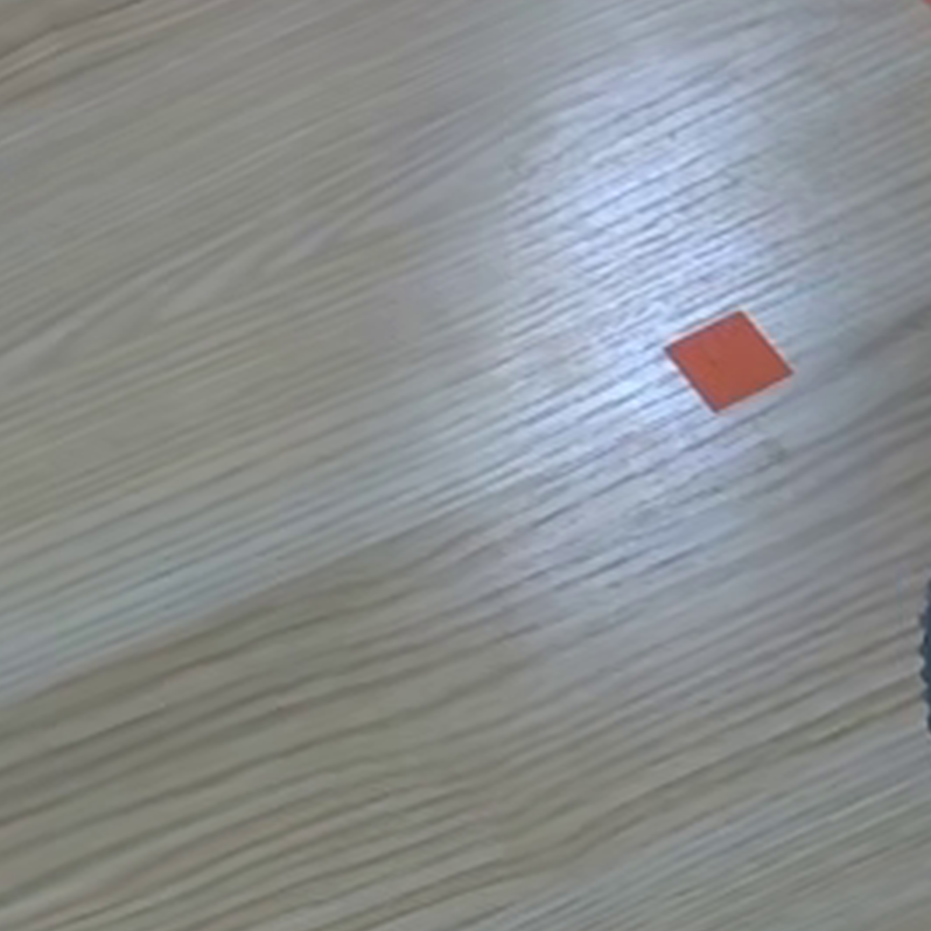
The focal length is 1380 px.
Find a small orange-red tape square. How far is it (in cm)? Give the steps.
Position in the image: (726, 358)
Endpoints: (690, 380), (769, 341)
Span in pixels = √((769 − 690)² + (380 − 341)²) = 88 px
True span ≈ 2.0 cm
Distance from the camera = focal length × true span / span in pixels = 1380 × 2.0 / 88 = 31.4 cm
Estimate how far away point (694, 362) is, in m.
0.310
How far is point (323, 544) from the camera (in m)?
0.310
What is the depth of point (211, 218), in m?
0.348
